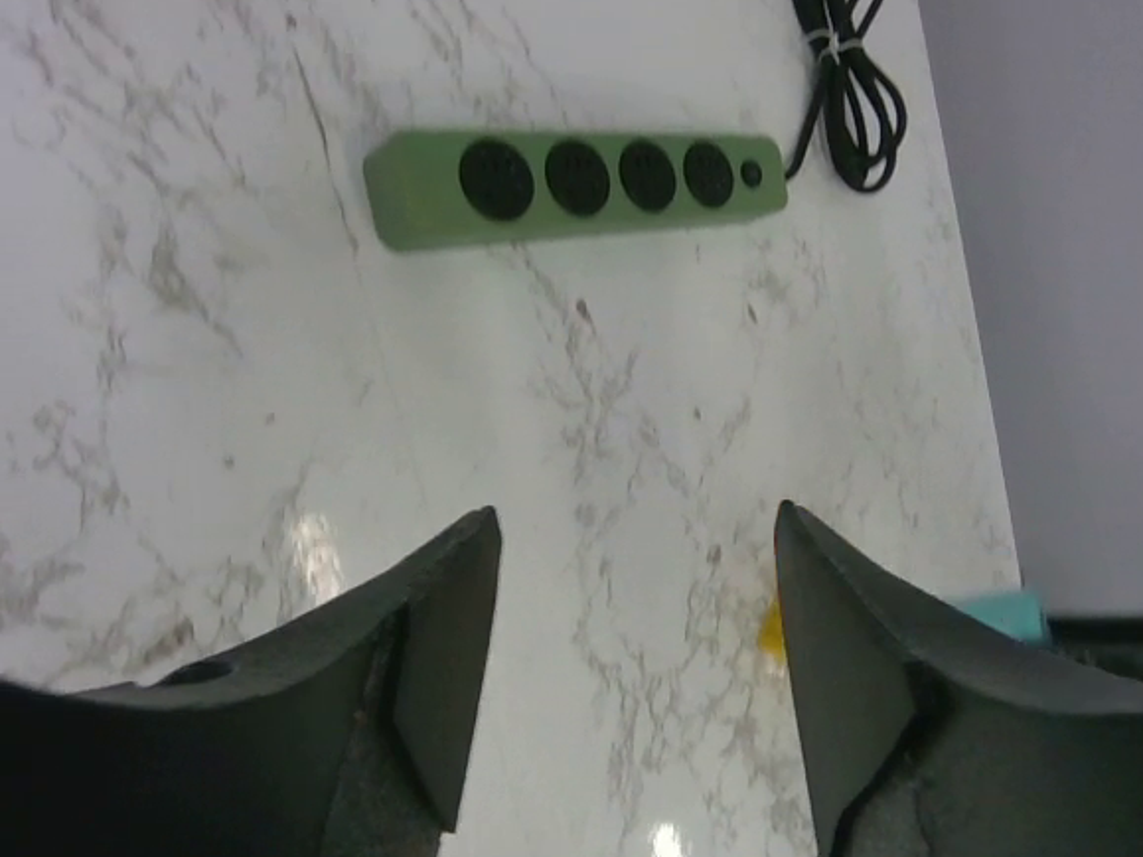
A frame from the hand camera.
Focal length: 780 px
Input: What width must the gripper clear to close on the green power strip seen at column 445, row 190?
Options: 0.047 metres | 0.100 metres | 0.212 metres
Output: 0.047 metres
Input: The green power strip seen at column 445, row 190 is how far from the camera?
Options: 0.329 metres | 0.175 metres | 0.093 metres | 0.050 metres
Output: 0.329 metres
